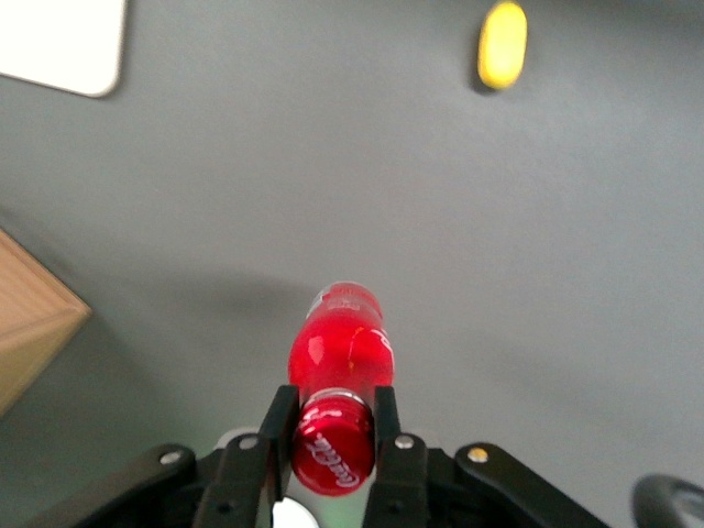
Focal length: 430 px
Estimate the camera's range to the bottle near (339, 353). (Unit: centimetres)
17.1
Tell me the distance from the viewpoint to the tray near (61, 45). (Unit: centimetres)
49.6
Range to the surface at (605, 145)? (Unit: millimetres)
494
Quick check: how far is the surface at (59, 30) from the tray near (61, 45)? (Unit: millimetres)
17
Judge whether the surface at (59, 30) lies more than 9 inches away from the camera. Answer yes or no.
yes
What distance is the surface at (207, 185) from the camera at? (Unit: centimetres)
52.9
